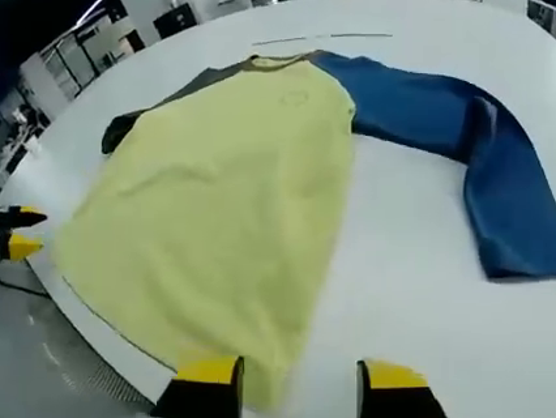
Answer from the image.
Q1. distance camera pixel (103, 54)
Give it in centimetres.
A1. 440.0 centimetres

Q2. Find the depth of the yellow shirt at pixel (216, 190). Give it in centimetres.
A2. 24.0 centimetres

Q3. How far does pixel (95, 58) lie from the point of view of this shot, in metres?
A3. 4.419 metres

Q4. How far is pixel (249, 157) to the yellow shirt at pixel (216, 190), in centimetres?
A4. 4.4 centimetres

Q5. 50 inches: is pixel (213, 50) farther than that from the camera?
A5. no

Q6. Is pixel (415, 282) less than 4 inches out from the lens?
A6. no

